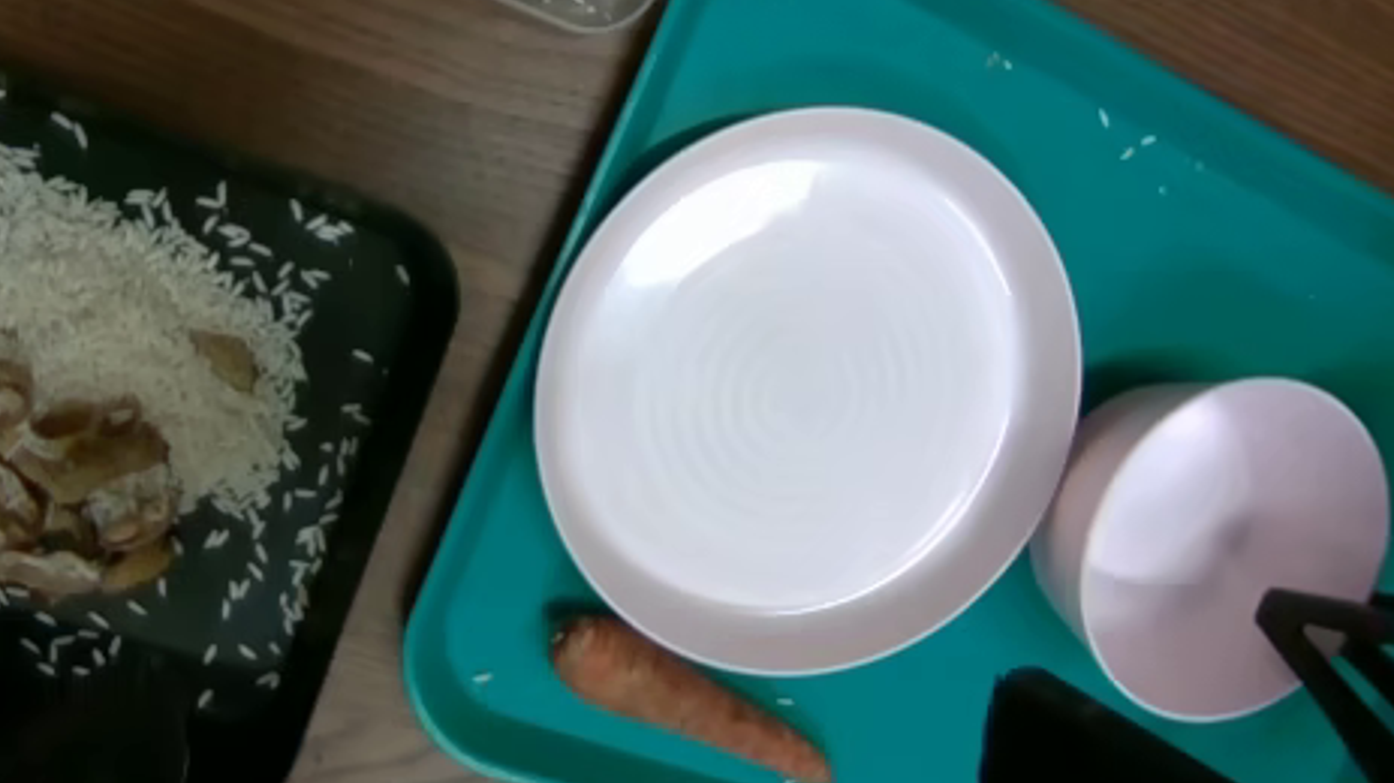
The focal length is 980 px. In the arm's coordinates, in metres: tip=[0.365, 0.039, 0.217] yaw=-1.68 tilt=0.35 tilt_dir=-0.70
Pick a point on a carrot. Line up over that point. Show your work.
Carrot: at (621, 673)
Spot straight below the gripper: (443, 356)
Offset right in the image: about 0.053 m
Offset up in the image: about -0.101 m
Image right, in the arm's axes = (cos(yaw), sin(yaw)) = (cos(-1.68), sin(-1.68)) = (-0.109, -0.994)
Image up, in the arm's axes = (-sin(yaw), cos(yaw)) = (0.994, -0.109)
Move = offset right * image right + offset up * image up = 0.053 * (-0.109, -0.994) + (-0.101) * (0.994, -0.109) = (-0.106, -0.042) m
New position = tip + move = (0.365, 0.039) + (-0.106, -0.042) = (0.259, -0.003) m
Length of the move = sqrt((-0.106)^2 + (-0.042)^2) = 0.114 m
Lined up before moving (within 0.02 m)? 0.114 >= 0.02, so no
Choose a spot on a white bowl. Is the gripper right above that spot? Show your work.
White bowl: at (1223, 492)
Spot straight below the gripper: (443, 356)
Offset right in the image: about 0.278 m
Offset up in the image: about -0.054 m
Image right, in the arm's axes = (cos(yaw), sin(yaw)) = (cos(-1.68), sin(-1.68)) = (-0.109, -0.994)
Image up, in the arm's axes = (-sin(yaw), cos(yaw)) = (0.994, -0.109)
Move = offset right * image right + offset up * image up = 0.278 * (-0.109, -0.994) + (-0.054) * (0.994, -0.109) = (-0.084, -0.270) m
New position = tip + move = (0.365, 0.039) + (-0.084, -0.270) = (0.281, -0.231) m
Length of the move = sqrt((-0.084)^2 + (-0.270)^2) = 0.283 m
Lined up (within 0.02 m)? 0.283 >= 0.02, so no
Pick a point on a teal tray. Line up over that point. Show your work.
Teal tray: at (1257, 269)
Spot straight below the gripper: (443, 356)
Offset right in the image: about 0.298 m
Offset up in the image: about 0.026 m
Image right, in the arm's axes = (cos(yaw), sin(yaw)) = (cos(-1.68), sin(-1.68)) = (-0.109, -0.994)
Image up, in the arm's axes = (-sin(yaw), cos(yaw)) = (0.994, -0.109)
Move = offset right * image right + offset up * image up = 0.298 * (-0.109, -0.994) + 0.026 * (0.994, -0.109) = (-0.007, -0.299) m
New position = tip + move = (0.365, 0.039) + (-0.007, -0.299) = (0.358, -0.260) m
Length of the move = sqrt((-0.007)^2 + (-0.299)^2) = 0.299 m
Lined up before moving (within 0.02 m)? 0.299 >= 0.02, so no
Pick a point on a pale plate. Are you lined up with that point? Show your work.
Pale plate: at (808, 368)
Spot straight below the gripper: (443, 356)
Offset right in the image: about 0.121 m
Offset up in the image: about -0.008 m
Image right, in the arm's axes = (cos(yaw), sin(yaw)) = (cos(-1.68), sin(-1.68)) = (-0.109, -0.994)
Image up, in the arm's axes = (-sin(yaw), cos(yaw)) = (0.994, -0.109)
Move = offset right * image right + offset up * image up = 0.121 * (-0.109, -0.994) + (-0.008) * (0.994, -0.109) = (-0.021, -0.119) m
New position = tip + move = (0.365, 0.039) + (-0.021, -0.119) = (0.344, -0.080) m
Length of the move = sqrt((-0.021)^2 + (-0.119)^2) = 0.121 m
Lined up (within 0.02 m)? 0.121 >= 0.02, so no
